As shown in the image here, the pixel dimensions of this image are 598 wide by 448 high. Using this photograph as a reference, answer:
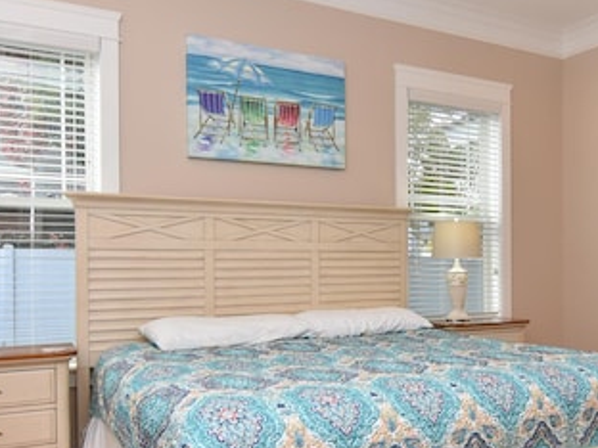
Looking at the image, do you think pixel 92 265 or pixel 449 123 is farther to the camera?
pixel 449 123

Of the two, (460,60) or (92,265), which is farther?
(460,60)

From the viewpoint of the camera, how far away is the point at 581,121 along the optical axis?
466 centimetres

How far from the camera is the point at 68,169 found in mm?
3573

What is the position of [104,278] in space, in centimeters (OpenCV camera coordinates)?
(-95, 28, 341)

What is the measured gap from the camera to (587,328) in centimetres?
451

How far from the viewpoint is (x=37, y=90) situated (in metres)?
3.55

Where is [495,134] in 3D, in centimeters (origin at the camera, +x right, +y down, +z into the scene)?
(145, -66, 460)

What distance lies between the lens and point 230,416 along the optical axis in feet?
5.60

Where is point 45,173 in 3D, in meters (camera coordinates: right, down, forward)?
(-1.25, -0.24, 3.53)

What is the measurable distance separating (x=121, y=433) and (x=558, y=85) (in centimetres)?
408

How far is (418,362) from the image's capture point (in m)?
2.38

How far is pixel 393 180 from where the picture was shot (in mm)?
4231

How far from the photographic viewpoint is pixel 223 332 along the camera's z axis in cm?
311

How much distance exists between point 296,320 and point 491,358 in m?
1.18

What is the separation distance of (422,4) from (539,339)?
100 inches

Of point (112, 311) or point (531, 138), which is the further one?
point (531, 138)

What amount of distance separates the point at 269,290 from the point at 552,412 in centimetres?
201

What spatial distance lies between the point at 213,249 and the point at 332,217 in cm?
75

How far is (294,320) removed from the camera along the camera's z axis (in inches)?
130

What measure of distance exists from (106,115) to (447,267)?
2.36 metres
